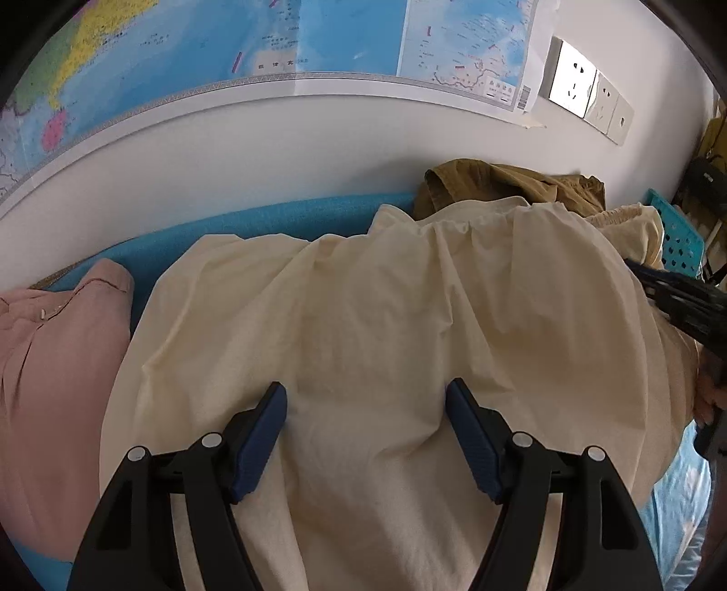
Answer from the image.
Operator: what depth is the brown garment at
If it isn't there, say 'NOT_FOUND'.
Robot: The camera is 9.1 inches from the brown garment.
Operator: Find the distance between the surface at (390,385) and the camera.
Robot: That's 4.8 inches.
Operator: How far off is the surface at (242,167) from the surface at (433,132)?
Robot: I'd say 6.9 inches.
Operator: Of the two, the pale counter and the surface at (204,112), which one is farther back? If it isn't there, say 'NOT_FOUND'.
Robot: NOT_FOUND
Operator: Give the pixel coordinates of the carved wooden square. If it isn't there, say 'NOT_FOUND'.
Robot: NOT_FOUND
